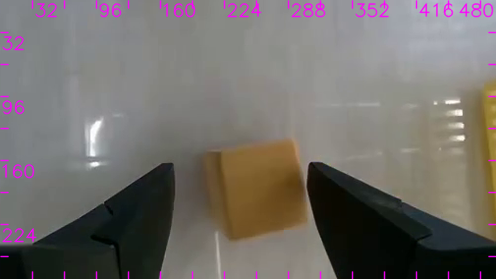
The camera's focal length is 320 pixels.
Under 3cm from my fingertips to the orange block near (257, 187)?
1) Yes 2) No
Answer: 1
